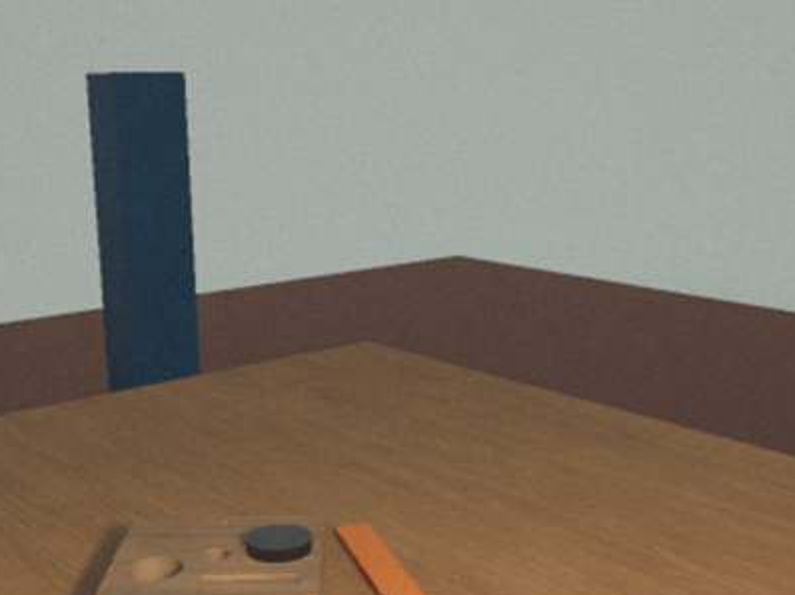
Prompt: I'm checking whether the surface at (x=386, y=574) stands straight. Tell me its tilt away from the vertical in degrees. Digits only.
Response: 90

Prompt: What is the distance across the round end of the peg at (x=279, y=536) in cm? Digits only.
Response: 4.0

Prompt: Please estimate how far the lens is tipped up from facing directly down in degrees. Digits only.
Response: 79

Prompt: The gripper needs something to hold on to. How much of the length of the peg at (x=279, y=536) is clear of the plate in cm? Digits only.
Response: 0.8

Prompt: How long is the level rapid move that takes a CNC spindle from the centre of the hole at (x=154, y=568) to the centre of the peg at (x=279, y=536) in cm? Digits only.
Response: 7.4

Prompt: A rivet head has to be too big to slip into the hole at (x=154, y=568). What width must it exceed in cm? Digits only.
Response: 3.3

